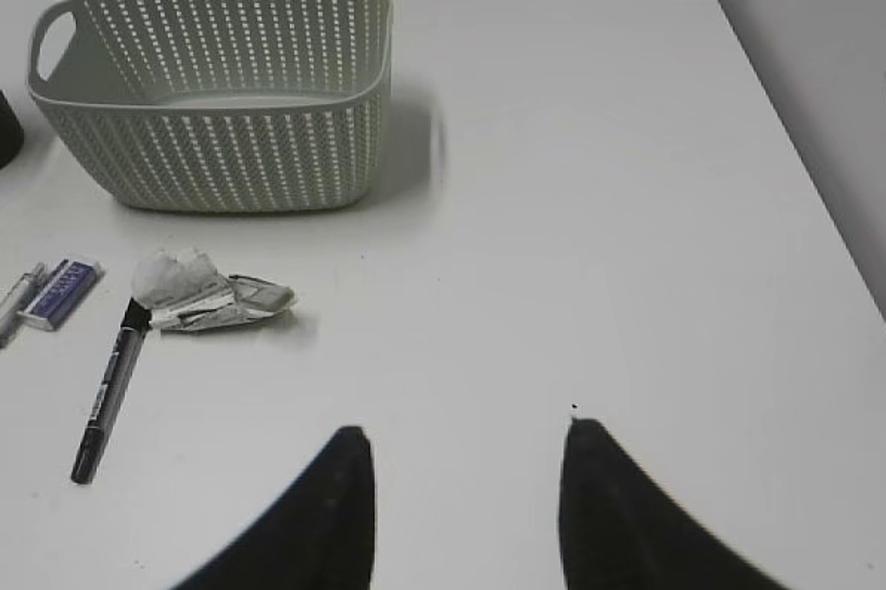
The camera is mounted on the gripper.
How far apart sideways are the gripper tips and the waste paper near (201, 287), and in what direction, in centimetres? 14.4 cm to the left.
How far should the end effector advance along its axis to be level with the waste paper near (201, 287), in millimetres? 280 mm.
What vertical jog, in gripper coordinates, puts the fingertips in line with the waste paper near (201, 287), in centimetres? 7.3 cm down.
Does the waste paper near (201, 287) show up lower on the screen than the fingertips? No.
